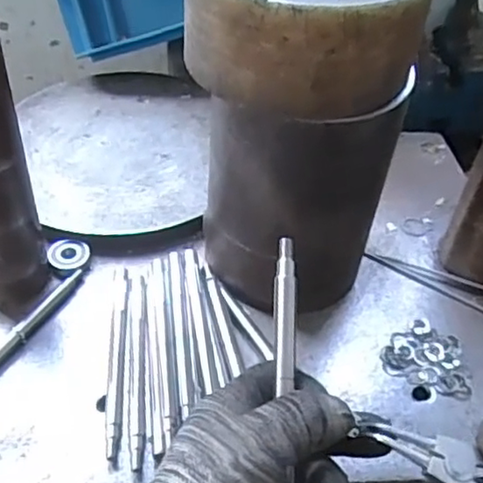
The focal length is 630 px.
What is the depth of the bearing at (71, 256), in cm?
53.4
